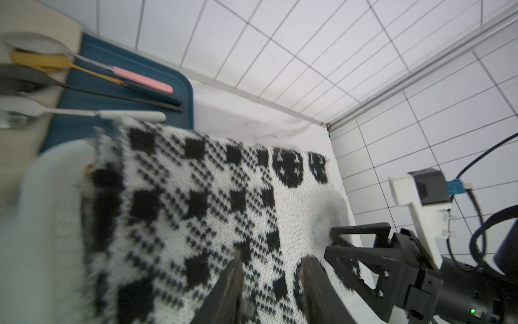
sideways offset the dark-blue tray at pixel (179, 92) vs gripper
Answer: Laterally, the dark-blue tray at pixel (179, 92) lies away from the gripper tips by 16.4 cm left.
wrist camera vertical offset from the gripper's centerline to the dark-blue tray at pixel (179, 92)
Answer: The vertical component of the dark-blue tray at pixel (179, 92)'s offset from the gripper axis, in the wrist image, is 3.9 cm up.
